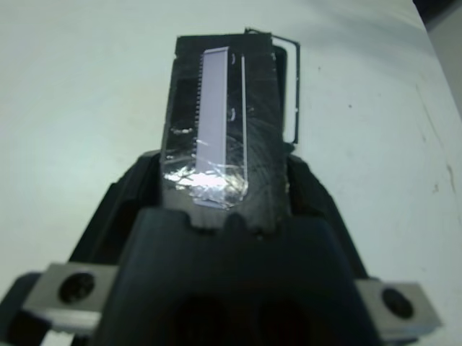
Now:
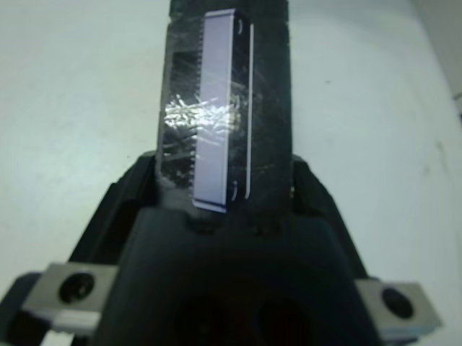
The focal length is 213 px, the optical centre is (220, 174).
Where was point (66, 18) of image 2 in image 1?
[141, 43]
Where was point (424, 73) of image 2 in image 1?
[440, 105]
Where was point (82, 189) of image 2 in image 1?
hidden
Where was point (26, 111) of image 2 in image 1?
[110, 112]
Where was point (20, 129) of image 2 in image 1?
[106, 126]
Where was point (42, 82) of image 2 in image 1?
[123, 92]
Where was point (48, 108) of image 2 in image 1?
[127, 112]
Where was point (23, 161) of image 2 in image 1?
[107, 151]
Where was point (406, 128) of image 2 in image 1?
[422, 152]
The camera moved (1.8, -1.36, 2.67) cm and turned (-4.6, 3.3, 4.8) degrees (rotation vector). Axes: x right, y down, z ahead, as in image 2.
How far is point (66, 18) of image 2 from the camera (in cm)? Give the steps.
Match in image 1: (141, 43)
Lens distortion: too large to triangulate
Estimated depth ≈ 14.4 cm
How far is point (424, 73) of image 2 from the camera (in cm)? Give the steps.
Match in image 1: (440, 105)
Lens distortion: too large to triangulate
Estimated depth ≈ 19.9 cm
